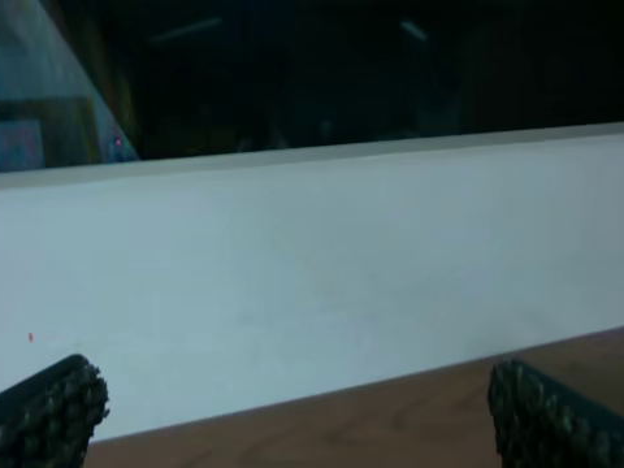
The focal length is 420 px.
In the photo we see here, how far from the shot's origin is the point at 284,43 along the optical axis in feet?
1.991

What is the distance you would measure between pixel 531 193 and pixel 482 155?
11.6 cm

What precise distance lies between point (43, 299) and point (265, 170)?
335mm

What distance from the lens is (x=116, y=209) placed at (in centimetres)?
54.1

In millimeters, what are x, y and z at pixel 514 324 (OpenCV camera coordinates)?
(352, 158, 746)

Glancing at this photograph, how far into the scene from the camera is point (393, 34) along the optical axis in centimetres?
65.0

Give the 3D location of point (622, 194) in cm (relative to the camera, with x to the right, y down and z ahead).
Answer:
(55.8, -7.2, 77.3)

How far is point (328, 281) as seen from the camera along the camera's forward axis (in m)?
0.636

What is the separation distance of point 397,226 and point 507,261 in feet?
0.719

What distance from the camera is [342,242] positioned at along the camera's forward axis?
63.4 centimetres

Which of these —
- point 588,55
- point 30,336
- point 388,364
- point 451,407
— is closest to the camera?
point 30,336

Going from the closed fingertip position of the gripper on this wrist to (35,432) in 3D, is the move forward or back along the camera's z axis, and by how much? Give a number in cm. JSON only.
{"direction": "back", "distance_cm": 2.6}

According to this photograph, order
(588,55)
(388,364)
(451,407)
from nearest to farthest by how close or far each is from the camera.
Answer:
(451,407)
(388,364)
(588,55)

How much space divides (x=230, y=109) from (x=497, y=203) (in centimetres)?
45.0

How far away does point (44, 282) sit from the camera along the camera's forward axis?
0.527 metres

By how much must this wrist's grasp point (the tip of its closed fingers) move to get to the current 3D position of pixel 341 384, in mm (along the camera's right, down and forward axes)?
(49, 203, 572)

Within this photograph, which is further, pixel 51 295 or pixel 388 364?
pixel 388 364

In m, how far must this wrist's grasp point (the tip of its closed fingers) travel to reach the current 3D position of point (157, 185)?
0.508

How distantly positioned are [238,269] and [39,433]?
0.529 metres

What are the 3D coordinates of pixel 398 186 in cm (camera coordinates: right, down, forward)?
(13.0, -7.2, 64.6)

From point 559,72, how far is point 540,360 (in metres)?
0.496

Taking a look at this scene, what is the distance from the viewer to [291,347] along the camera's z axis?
0.634m

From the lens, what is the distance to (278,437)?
56.3cm

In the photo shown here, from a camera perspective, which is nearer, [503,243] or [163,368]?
[163,368]

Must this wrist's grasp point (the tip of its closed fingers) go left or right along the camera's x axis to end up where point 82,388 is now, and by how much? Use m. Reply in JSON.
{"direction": "left", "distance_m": 0.043}

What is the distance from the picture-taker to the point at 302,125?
632 millimetres
